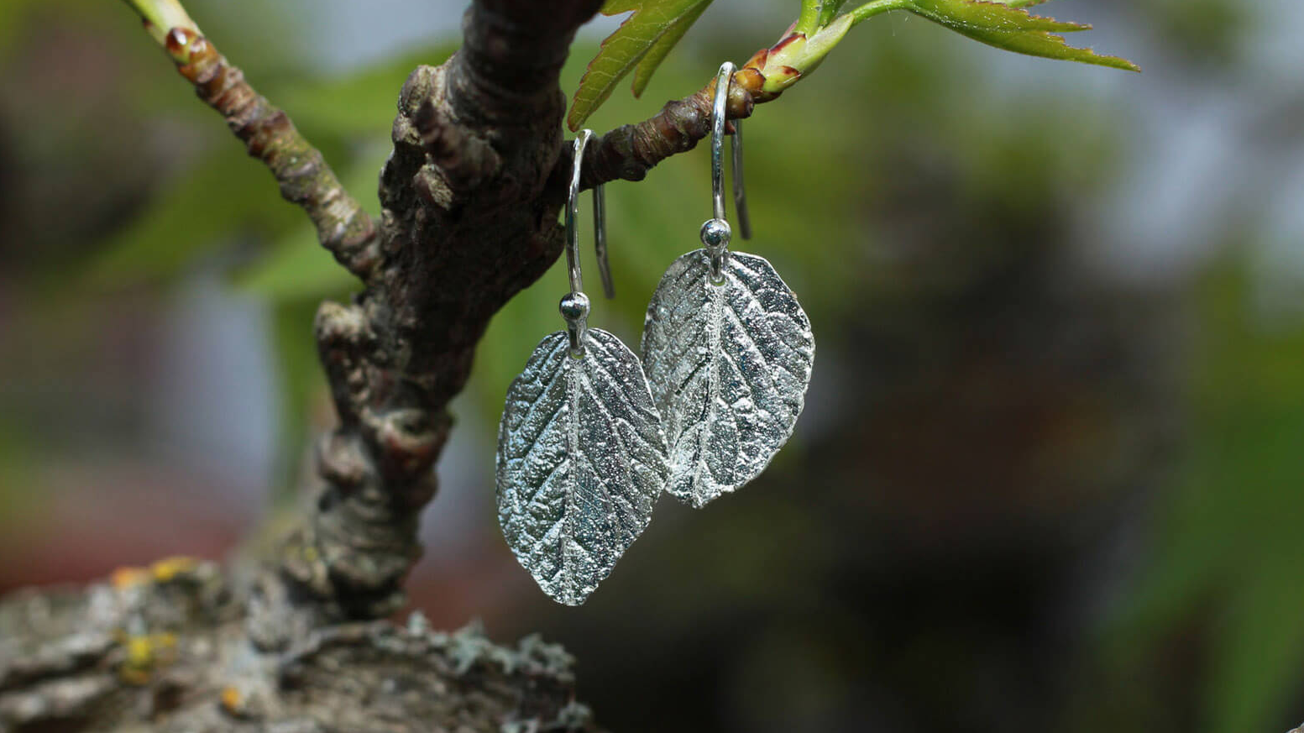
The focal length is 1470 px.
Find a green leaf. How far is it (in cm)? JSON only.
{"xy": [997, 9], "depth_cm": 10.3}
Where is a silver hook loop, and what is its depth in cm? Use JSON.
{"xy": [573, 249], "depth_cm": 11.5}
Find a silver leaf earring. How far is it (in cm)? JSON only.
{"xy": [577, 439], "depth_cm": 11.4}
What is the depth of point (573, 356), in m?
0.114
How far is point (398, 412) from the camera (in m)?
0.136
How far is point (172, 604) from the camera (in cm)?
17.0
